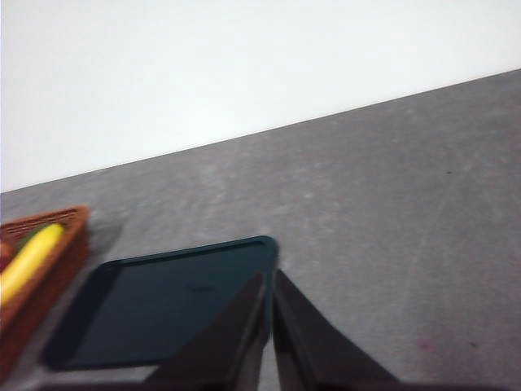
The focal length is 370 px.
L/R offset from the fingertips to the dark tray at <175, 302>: Left 105 millimeters
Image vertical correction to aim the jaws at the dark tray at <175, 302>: Down
